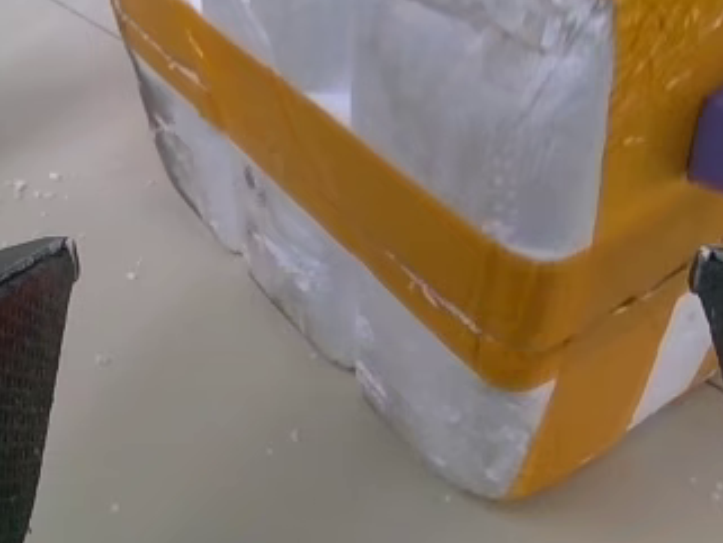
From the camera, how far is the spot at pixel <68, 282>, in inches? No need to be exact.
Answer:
Approximately 4 in.
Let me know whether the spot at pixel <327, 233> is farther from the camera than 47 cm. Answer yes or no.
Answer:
No
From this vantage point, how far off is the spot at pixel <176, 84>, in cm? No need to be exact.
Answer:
I'd estimate 34 cm.
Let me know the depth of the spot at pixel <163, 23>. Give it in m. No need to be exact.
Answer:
I'd say 0.32 m.
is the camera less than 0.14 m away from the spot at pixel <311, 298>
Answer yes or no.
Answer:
No
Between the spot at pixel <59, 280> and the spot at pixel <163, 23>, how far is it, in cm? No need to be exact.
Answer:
Somewhere around 25 cm.
